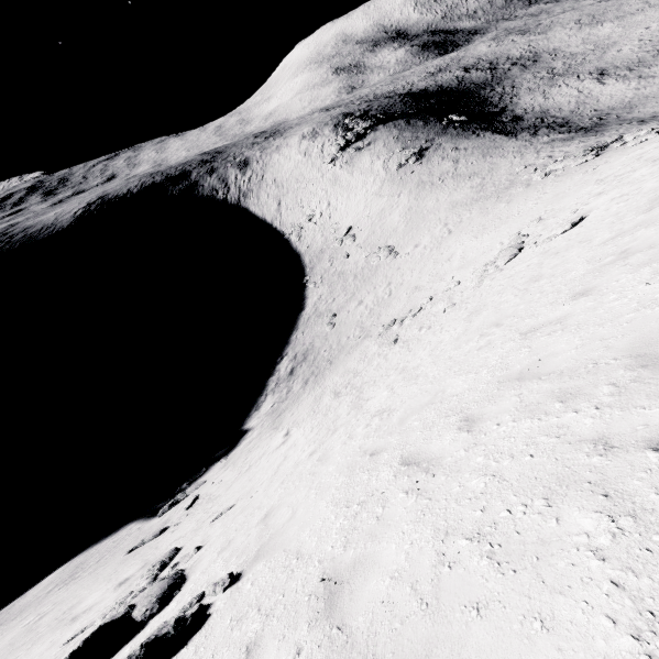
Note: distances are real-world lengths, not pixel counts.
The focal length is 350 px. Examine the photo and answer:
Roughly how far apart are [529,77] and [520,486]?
3176 inches

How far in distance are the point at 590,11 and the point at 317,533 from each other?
4452 inches

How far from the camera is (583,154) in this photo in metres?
26.3

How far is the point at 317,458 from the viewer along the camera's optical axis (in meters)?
11.1

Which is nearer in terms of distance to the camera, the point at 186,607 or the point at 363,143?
the point at 186,607

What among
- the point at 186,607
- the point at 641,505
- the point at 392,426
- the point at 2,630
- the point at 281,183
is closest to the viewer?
the point at 641,505

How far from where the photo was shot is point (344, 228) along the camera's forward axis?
49034 mm

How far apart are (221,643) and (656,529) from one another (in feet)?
15.9

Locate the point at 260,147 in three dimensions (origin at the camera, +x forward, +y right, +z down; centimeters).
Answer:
(6947, -1386, -3632)

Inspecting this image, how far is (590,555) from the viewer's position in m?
2.32

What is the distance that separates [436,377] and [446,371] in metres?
0.33

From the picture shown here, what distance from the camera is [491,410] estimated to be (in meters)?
5.36

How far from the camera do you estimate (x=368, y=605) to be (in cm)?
335

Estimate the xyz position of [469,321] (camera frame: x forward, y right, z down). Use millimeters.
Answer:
(13237, 5219, -303)

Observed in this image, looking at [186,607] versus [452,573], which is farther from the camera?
[186,607]

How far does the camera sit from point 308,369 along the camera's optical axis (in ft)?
93.5

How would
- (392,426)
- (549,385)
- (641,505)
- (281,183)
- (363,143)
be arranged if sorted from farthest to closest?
(281,183), (363,143), (392,426), (549,385), (641,505)

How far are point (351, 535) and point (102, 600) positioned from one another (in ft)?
36.1

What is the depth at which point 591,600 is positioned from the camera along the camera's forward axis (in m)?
2.08

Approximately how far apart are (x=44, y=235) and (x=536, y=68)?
92.7 m

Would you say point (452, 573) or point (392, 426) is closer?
point (452, 573)

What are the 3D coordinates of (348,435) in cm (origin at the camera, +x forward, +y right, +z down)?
(1107, 58, 329)

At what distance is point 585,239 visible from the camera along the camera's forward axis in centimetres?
1114
